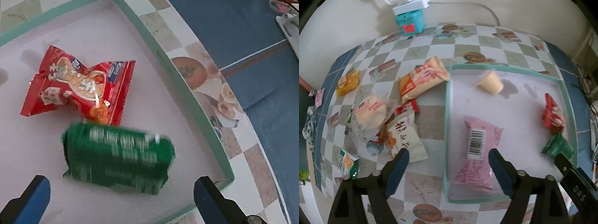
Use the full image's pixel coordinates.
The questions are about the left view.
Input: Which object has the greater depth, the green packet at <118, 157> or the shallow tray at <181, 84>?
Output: The shallow tray.
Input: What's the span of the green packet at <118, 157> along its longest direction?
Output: About 0.074 m.
